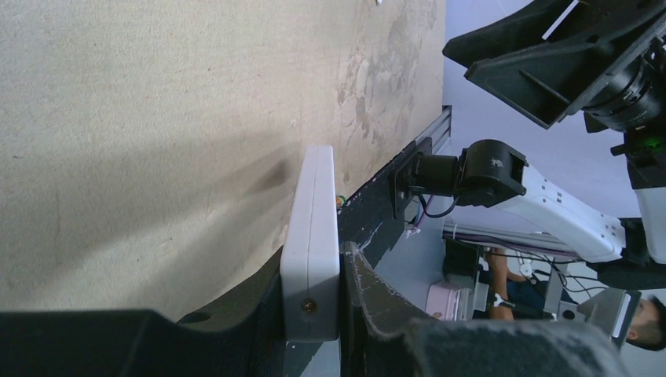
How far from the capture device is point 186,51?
0.168 m

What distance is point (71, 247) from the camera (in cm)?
13.4

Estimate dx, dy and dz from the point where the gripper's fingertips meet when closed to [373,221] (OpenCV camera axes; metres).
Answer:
(0.051, 0.012, 0.268)

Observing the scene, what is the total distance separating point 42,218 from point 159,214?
1.87 inches

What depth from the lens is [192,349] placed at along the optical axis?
4.4 cm

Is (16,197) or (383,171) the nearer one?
(16,197)

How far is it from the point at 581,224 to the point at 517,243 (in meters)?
0.342

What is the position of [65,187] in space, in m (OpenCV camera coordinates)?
(-0.106, -0.002, 0.129)

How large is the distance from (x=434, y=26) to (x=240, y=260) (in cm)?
53.5

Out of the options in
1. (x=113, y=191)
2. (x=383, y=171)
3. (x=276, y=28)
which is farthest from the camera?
(x=383, y=171)

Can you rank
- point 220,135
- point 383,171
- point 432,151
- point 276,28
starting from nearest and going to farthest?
point 220,135 → point 276,28 → point 383,171 → point 432,151

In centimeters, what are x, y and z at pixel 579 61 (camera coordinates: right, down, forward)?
(17.4, -9.4, 24.1)

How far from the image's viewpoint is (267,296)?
8.6cm

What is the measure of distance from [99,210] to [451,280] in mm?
904

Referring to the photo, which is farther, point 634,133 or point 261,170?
point 634,133

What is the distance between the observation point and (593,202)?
2.289ft

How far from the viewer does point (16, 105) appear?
0.374 feet

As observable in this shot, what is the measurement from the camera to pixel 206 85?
0.181 meters

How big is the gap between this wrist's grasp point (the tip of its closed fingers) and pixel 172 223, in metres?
0.082

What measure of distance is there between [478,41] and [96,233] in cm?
29.4

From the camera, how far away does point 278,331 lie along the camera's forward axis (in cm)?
9.8

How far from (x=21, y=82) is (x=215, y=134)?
0.086 m

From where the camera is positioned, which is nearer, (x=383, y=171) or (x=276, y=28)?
(x=276, y=28)

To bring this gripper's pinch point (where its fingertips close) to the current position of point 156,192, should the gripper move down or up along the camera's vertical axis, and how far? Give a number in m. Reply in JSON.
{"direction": "up", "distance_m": 0.024}

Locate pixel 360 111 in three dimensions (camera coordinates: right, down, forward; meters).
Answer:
(0.023, -0.084, 0.355)

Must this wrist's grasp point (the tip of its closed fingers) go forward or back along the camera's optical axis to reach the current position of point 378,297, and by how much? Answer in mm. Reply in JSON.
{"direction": "back", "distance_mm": 62}

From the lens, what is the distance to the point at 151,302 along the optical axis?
168 mm
